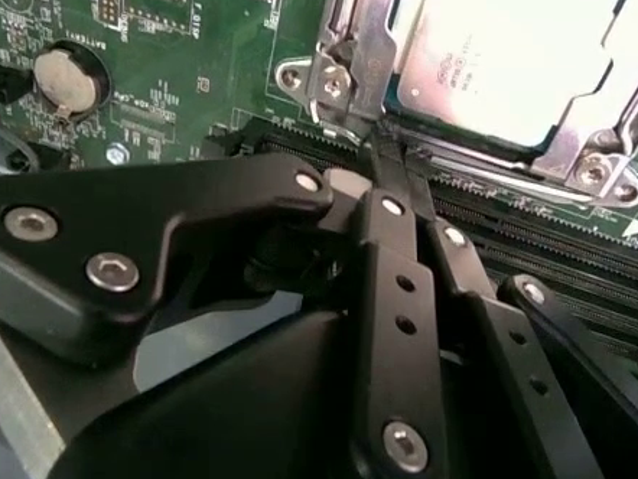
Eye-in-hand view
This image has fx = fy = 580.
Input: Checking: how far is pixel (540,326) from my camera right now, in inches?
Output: 4.3 inches
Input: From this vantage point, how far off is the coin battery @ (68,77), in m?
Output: 0.168 meters
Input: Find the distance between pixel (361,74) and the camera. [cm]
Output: 14.0 centimeters
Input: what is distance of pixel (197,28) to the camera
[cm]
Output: 15.3 centimeters
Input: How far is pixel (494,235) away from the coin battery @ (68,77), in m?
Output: 0.133 meters
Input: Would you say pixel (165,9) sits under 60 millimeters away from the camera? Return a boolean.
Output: false
